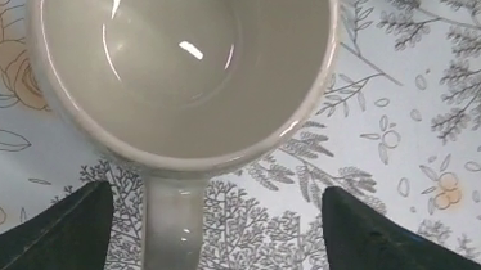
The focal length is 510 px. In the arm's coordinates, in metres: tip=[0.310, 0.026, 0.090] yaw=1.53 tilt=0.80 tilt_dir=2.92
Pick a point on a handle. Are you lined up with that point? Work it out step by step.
Handle: pixel (174, 202)
Where the gripper would land if it went straight down: (215, 196)
Offset right in the image ≈ -0.012 m
Offset up in the image ≈ 0.001 m
Image right, in the arm's axes = (cos(yaw), sin(yaw)) = (cos(1.53), sin(1.53)) = (0.041, 0.999)
Image up, in the arm's axes = (-sin(yaw), cos(yaw)) = (-0.999, 0.041)
Move = offset right × image right + offset up × image up = -0.012 × (0.041, 0.999) + 0.001 × (-0.999, 0.041) = (-0.001, -0.012) m
New position = tip + move = (0.310, 0.026) + (-0.001, -0.012) = (0.309, 0.014) m
Length of the move = √((-0.001)² + (-0.012)²) = 0.012 m
Lined up (within 0.02 m)? 0.012 < 0.02, so yes
